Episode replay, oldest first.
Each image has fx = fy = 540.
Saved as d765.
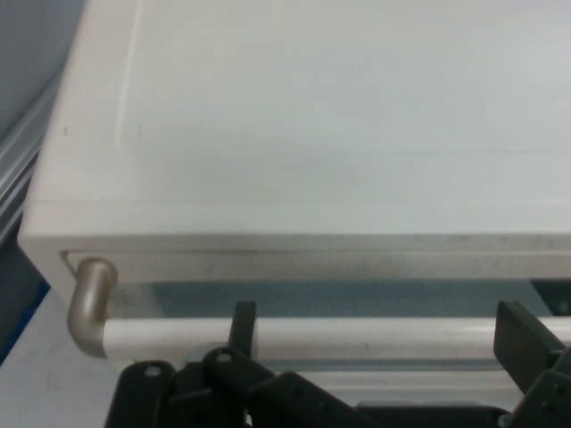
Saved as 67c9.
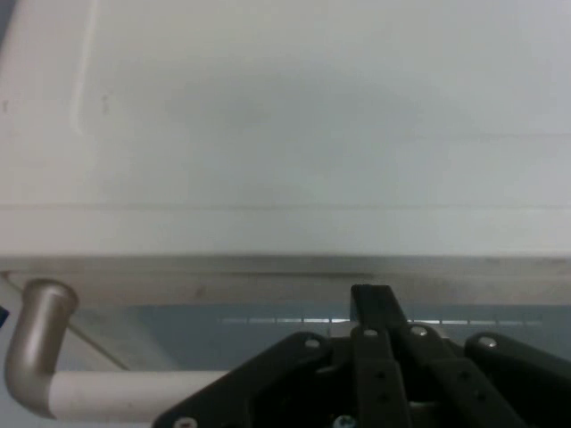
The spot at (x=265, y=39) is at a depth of 269 millimetres.
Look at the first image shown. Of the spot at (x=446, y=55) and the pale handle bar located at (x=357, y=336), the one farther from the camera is the spot at (x=446, y=55).
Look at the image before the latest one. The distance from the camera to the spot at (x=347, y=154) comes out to 330 millimetres.
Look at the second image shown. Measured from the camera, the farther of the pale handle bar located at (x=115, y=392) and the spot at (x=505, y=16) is the spot at (x=505, y=16).
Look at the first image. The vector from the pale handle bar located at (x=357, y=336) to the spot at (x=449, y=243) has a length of 77 millimetres.
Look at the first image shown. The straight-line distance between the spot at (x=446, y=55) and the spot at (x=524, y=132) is 80 millimetres.
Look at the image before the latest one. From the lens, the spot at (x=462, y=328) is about 281 millimetres away.
